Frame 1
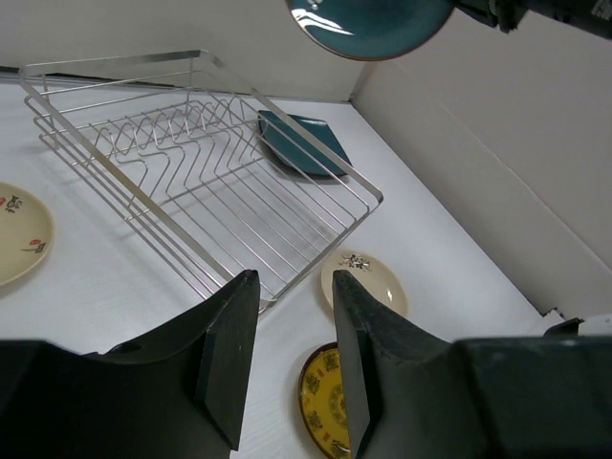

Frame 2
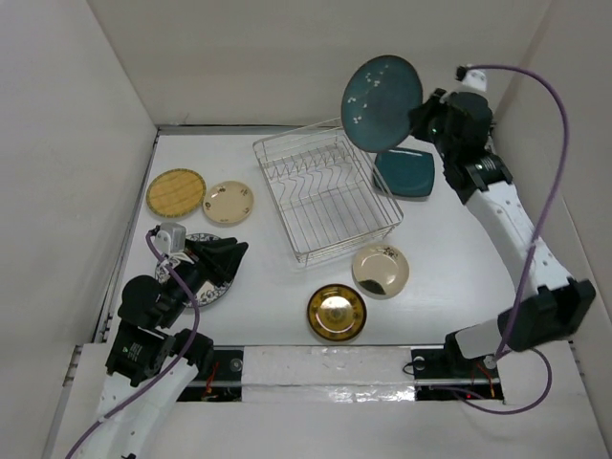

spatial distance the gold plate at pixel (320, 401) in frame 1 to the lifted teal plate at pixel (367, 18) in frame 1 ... 0.430 m.
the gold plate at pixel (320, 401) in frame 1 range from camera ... 0.426 m.
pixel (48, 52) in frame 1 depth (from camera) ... 0.571 m.
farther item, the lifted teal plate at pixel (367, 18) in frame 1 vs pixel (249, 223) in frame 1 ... Pixel (249, 223) in frame 1.
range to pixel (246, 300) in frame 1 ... 0.120 m.
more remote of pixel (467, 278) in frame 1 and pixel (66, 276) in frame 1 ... Pixel (467, 278) in frame 1.
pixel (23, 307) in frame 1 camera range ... 0.366 m.
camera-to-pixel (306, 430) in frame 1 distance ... 0.406 m.
